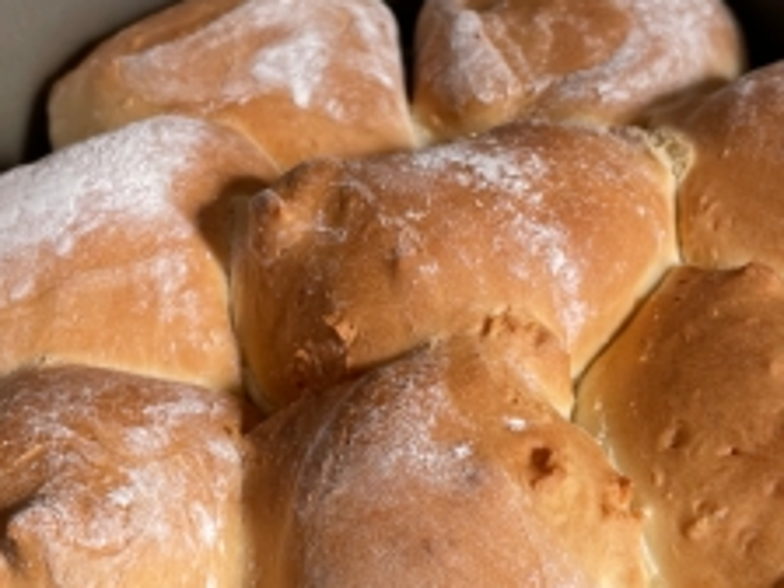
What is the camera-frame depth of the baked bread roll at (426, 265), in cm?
23.0
